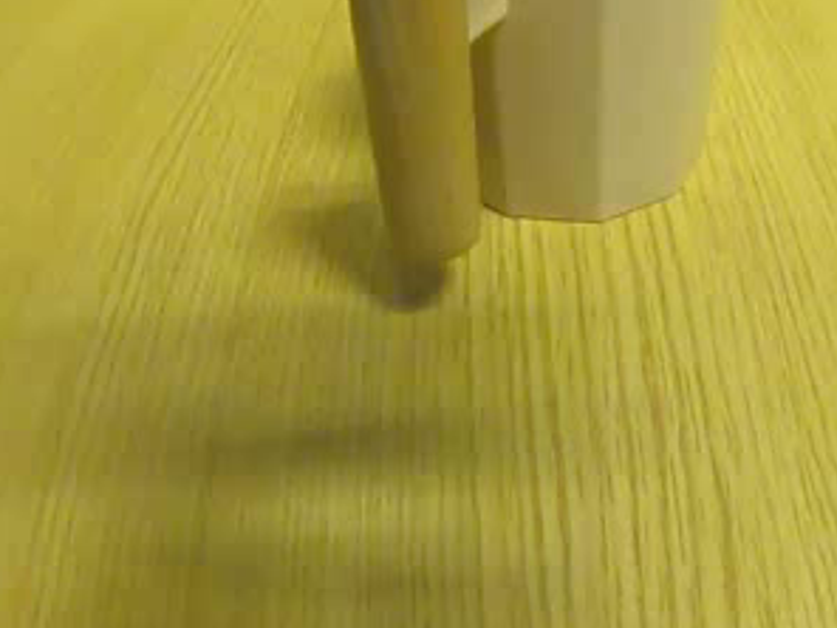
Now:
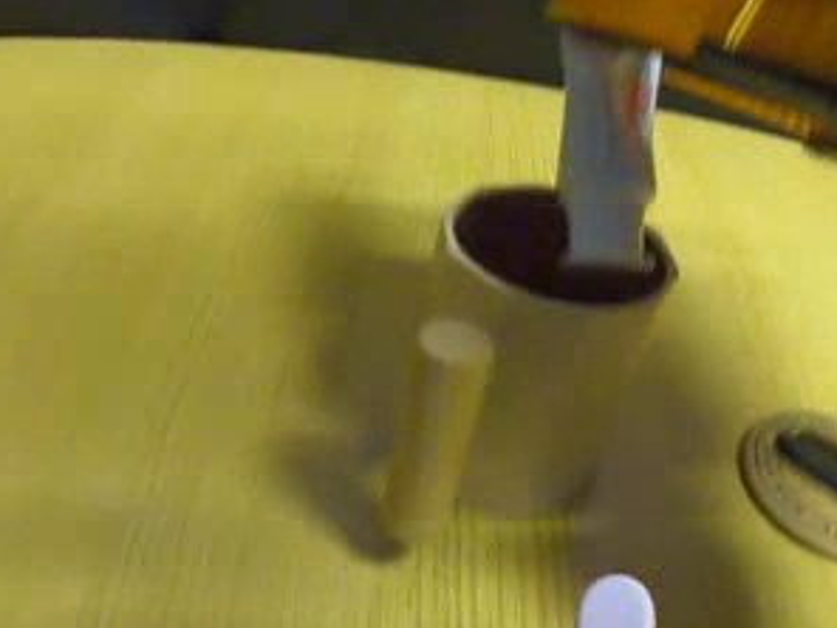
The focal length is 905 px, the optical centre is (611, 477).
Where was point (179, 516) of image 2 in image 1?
[167, 300]
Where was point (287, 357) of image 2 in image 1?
[298, 112]
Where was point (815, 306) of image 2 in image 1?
out of view
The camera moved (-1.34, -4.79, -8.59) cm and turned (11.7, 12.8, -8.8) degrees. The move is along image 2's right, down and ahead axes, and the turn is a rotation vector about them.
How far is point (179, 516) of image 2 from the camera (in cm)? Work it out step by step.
In image 1: (167, 300)
Lens distortion: too large to triangulate
Estimated depth ~ 28.3 cm
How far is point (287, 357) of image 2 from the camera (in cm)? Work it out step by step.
In image 1: (298, 112)
Lens distortion: too large to triangulate
Estimated depth ~ 35.1 cm
